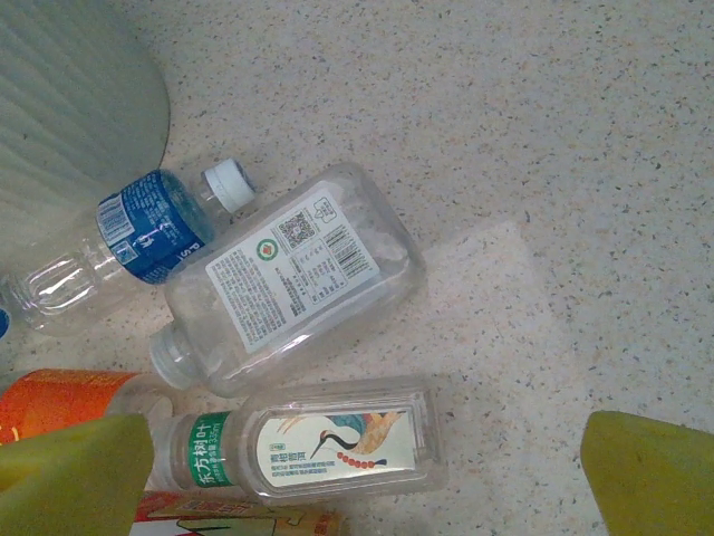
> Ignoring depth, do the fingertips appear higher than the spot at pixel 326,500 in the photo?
Yes.
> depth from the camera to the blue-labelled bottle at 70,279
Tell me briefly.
Around 25.8 centimeters.
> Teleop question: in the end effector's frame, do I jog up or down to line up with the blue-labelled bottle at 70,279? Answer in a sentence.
Move down.
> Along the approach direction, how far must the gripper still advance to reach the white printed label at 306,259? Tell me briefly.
Estimated 15.1 centimeters.
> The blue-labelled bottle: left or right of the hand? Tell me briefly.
Left!
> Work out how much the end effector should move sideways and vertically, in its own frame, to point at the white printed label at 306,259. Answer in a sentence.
The gripper should go 3.1 centimeters to the left and 2.8 centimeters down.
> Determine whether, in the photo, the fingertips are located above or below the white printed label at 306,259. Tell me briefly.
The fingertips appear below the white printed label at 306,259 in the photo.
